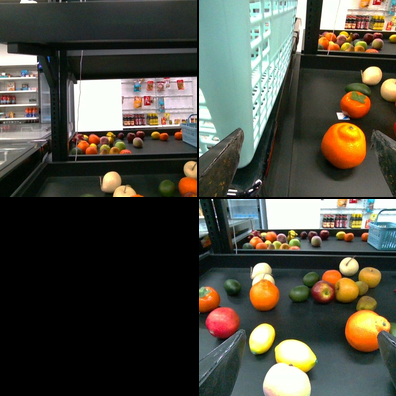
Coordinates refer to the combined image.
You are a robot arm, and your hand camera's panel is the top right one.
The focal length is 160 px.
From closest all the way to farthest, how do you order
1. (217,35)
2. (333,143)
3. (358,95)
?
1. (217,35)
2. (333,143)
3. (358,95)

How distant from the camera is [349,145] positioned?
303mm

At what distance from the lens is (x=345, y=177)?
0.327 metres

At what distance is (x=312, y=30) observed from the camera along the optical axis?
0.899 metres

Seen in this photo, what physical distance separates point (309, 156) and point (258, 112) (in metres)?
0.227

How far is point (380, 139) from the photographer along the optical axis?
0.302 feet

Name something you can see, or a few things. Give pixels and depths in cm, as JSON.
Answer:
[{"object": "mint plastic basket", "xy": [222, 73], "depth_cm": 11.2}, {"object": "large orange", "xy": [344, 145], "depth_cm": 30.4}]

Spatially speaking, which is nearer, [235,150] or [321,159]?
[235,150]

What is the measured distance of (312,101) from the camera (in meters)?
0.597

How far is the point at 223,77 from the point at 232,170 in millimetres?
63

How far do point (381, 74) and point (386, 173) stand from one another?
0.688 meters

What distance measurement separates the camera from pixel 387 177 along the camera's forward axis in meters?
0.087

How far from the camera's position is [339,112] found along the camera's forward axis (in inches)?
21.08

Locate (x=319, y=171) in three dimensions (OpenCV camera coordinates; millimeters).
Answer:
(46, 152, 339)

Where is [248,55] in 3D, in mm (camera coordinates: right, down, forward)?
(-36, -32, 119)

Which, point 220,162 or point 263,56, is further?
point 263,56

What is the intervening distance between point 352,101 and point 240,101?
402mm

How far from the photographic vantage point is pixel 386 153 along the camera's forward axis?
86 mm
